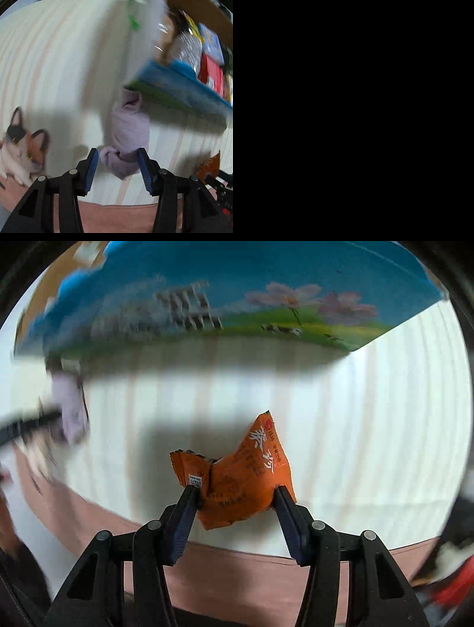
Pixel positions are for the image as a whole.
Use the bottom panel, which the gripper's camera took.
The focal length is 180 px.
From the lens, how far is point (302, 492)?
15.2cm

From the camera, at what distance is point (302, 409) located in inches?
5.49

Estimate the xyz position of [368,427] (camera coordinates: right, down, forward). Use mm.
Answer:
(119, -13, 134)

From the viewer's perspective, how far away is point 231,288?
6.9cm

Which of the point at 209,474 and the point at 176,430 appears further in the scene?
the point at 176,430

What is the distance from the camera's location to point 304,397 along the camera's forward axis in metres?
0.137

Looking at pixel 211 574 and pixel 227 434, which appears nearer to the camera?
pixel 227 434

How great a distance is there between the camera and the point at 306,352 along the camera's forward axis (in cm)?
13.0

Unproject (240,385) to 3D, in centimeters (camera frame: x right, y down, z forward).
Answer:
(0.3, -4.5, 14.2)

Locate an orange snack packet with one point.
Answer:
(246, 478)

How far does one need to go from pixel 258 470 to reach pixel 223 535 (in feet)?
0.336

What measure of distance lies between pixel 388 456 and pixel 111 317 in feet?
0.869

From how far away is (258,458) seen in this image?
109 mm

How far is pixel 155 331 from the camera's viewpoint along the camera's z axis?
0.401 feet

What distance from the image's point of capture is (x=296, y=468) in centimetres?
14.8

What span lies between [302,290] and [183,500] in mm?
128

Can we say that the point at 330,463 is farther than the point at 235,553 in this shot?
No

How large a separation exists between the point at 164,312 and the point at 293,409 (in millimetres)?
121
